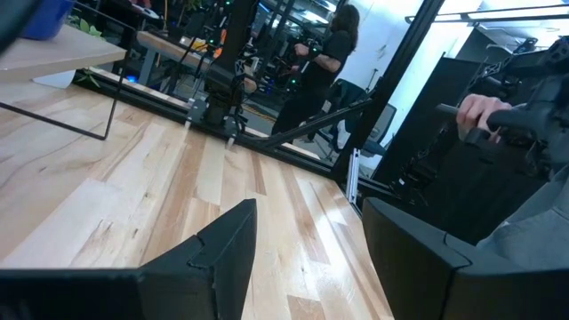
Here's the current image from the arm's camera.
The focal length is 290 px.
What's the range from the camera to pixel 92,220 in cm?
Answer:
31.3
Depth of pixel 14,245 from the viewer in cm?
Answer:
25.2
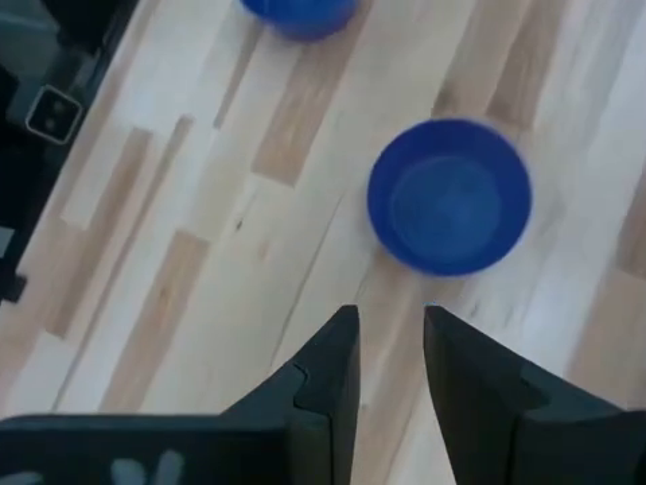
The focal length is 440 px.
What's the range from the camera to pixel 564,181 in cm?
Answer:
34.3
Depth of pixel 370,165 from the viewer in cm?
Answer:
37.9
